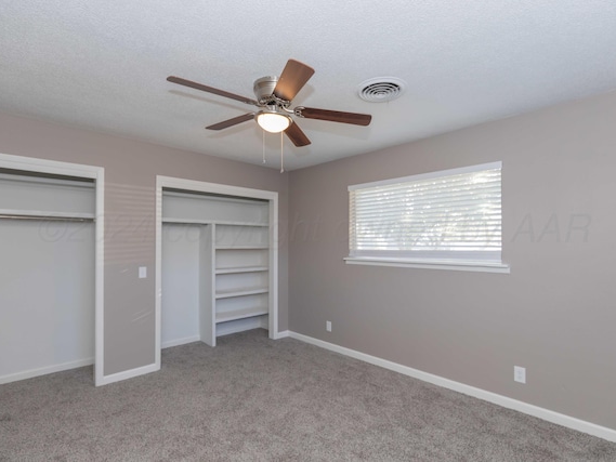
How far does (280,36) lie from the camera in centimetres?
181

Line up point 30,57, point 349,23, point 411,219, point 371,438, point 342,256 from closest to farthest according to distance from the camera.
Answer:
point 349,23
point 30,57
point 371,438
point 411,219
point 342,256

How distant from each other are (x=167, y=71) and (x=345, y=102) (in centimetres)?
121

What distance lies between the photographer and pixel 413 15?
164 cm

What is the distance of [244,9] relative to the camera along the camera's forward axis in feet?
5.28

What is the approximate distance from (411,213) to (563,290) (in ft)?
4.73

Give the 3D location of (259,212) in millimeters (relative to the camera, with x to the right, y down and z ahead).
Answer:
(-728, -276, 5345)

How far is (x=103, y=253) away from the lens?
343 cm

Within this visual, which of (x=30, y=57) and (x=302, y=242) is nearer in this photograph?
(x=30, y=57)

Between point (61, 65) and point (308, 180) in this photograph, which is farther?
point (308, 180)

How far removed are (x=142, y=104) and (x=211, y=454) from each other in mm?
2514

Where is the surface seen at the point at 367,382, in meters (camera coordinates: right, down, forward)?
(0.57, 1.45, 3.39)

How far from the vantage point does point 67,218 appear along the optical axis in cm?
350

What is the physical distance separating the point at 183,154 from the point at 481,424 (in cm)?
379

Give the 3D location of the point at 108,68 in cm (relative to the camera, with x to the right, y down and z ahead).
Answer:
(-121, -98, 218)

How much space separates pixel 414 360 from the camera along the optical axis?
140 inches

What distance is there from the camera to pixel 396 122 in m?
3.05

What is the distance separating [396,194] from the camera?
12.3ft

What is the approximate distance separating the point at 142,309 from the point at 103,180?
4.43ft

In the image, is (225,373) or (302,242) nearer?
(225,373)

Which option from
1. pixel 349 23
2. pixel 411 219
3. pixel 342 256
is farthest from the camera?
pixel 342 256

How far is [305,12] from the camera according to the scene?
1622mm

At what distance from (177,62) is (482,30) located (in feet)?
5.43
